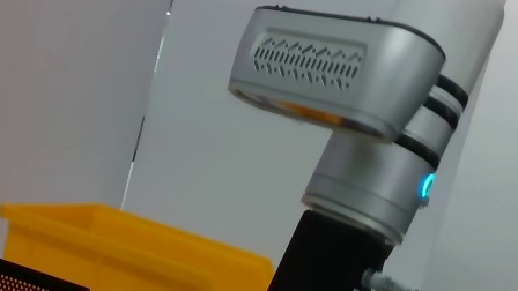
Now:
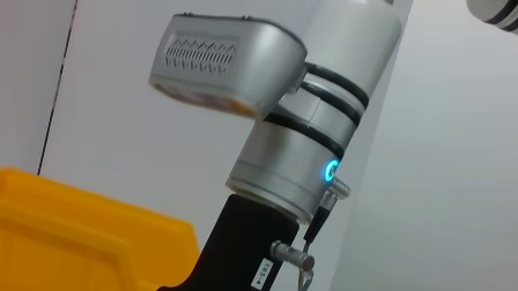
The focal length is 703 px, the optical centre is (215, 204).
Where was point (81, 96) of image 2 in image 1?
[164, 135]
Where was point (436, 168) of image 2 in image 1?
out of view
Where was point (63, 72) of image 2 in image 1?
[147, 112]
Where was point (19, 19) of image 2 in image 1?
[108, 63]
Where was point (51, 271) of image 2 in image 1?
out of view
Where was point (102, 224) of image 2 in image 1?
[183, 258]
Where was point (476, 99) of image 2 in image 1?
out of view
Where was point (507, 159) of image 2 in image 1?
out of view
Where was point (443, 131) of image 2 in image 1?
out of view
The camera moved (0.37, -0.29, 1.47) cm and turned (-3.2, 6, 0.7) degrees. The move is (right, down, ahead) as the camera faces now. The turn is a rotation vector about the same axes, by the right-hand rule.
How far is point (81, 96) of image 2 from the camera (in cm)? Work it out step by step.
Match in image 1: (164, 135)
Lens distortion: small
Without the rotation = (164, 135) rotated by (3.2, -6, -0.7) degrees = (87, 95)
Disparity in x = 87 − 81 = 6 px, too small to triangulate
Depth by eye ≈ 90.8 cm
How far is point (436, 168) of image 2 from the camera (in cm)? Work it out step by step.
Match in image 1: out of view, so can't triangulate
Depth by eye ≈ 261.8 cm
